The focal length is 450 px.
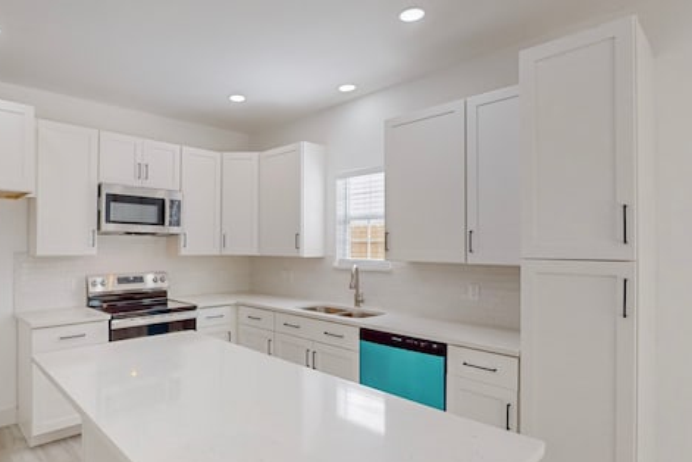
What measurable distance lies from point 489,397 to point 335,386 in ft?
4.13

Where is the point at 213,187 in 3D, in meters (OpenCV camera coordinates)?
(-1.36, -0.44, 4.48)

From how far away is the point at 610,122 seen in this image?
2195 millimetres

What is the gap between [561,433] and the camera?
2.30 meters

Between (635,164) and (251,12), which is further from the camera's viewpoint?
(251,12)

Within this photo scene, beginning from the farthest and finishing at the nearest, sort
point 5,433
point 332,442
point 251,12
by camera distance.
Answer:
point 5,433
point 251,12
point 332,442

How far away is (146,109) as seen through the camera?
13.8ft

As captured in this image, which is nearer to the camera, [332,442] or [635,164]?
[332,442]

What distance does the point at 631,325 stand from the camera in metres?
2.14

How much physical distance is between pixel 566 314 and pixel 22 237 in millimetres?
3947

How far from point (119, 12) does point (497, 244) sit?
8.51 feet

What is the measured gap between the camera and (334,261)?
4.28 meters

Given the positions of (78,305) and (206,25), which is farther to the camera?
(78,305)

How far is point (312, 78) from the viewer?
3.56 m

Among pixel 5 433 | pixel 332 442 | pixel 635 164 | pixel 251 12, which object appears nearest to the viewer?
pixel 332 442

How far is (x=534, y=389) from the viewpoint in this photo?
2.39m

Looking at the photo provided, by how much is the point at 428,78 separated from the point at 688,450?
2.81 meters

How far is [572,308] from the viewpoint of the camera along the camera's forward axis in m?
2.30

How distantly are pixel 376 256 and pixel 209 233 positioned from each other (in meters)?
1.73

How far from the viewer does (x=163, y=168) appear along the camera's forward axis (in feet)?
13.4

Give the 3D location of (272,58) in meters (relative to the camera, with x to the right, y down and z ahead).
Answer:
(-0.53, -1.21, 3.15)

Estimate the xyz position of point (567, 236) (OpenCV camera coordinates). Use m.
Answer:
(1.08, 0.03, 2.31)

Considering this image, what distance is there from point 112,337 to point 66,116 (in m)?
1.99
